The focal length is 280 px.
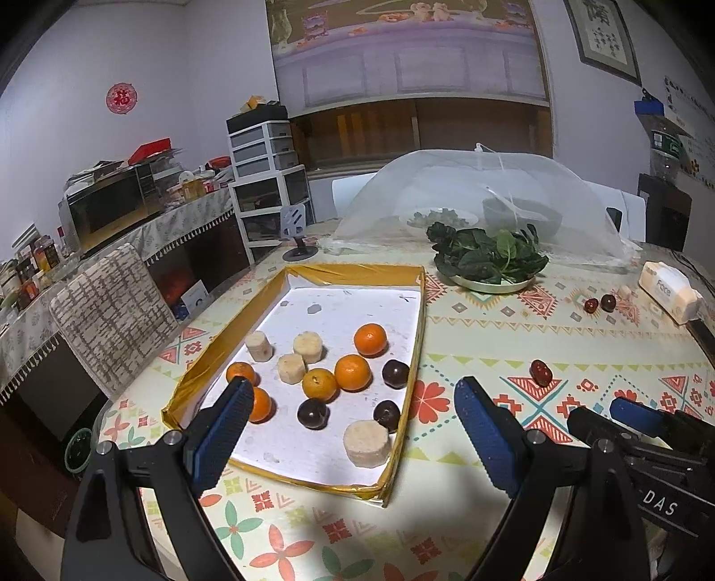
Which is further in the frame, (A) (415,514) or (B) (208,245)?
(B) (208,245)

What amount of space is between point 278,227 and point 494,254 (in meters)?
1.364

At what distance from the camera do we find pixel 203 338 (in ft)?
1.243

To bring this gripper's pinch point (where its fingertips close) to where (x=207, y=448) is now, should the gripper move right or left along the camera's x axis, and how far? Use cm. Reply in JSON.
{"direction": "left", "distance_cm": 4.5}

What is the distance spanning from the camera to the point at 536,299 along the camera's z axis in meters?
0.350

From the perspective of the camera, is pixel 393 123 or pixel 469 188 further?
pixel 393 123

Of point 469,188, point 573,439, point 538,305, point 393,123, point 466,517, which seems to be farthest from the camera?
point 393,123

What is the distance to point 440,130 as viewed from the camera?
4.173 ft

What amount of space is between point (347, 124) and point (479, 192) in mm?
1284

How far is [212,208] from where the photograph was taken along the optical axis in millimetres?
1361

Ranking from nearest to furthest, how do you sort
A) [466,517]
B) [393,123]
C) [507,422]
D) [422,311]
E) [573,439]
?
1. [507,422]
2. [466,517]
3. [573,439]
4. [422,311]
5. [393,123]

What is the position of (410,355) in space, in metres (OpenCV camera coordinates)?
(0.061, 0.057, 0.298)

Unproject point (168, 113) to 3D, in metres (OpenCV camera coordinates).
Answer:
(-1.345, -1.366, 1.271)

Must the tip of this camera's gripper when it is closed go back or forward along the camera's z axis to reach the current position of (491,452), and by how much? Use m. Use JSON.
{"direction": "back", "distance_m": 0.058}

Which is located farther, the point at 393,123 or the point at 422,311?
the point at 393,123

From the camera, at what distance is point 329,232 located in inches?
27.69

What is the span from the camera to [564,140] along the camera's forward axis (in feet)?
3.131

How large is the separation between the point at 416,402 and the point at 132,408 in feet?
1.194

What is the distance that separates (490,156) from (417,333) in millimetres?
477

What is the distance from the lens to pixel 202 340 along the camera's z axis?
37.4cm

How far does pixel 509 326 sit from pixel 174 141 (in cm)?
220.4

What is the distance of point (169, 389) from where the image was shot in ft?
0.953

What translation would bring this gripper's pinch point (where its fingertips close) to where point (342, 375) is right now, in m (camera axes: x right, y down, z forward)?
(-0.011, 0.034, 0.125)

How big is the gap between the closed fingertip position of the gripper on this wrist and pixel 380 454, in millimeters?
96

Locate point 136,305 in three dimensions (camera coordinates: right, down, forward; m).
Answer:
(-0.744, 0.005, 0.716)

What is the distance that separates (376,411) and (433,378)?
0.267 feet

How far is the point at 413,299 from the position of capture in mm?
388
